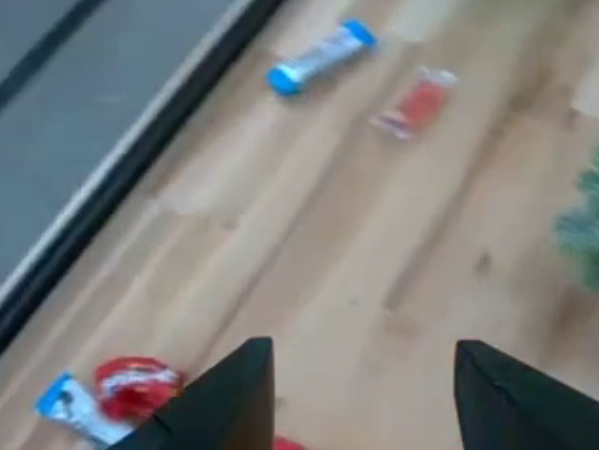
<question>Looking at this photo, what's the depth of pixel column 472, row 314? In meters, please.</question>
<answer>0.437 meters</answer>
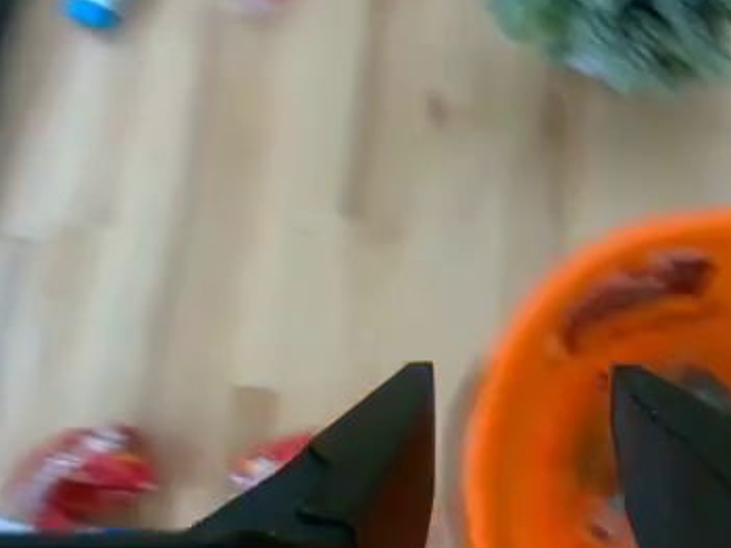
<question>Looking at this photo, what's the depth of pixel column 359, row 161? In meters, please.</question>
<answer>0.385 meters</answer>
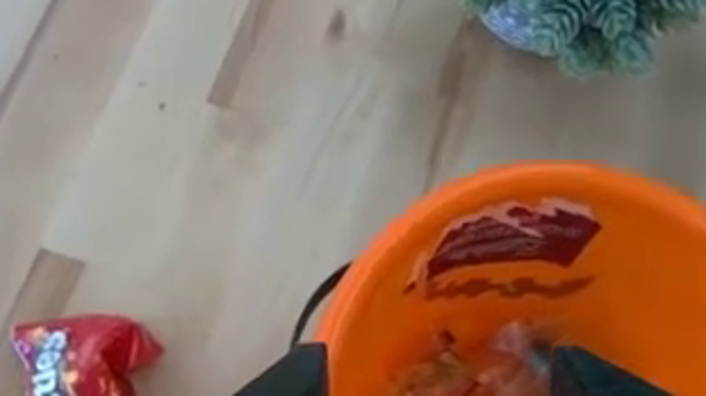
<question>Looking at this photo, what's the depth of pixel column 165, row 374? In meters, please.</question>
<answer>0.328 meters</answer>
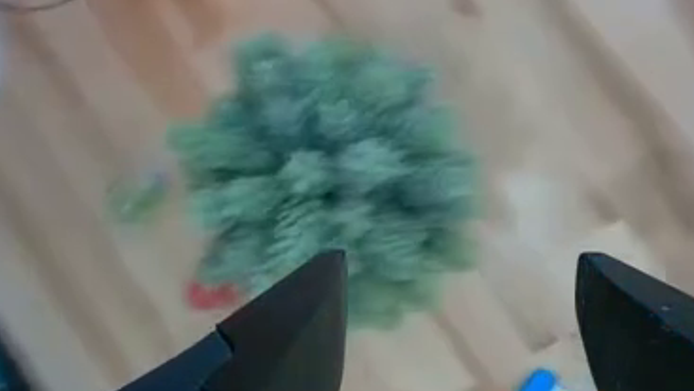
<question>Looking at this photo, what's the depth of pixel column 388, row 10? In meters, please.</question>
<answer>0.370 meters</answer>
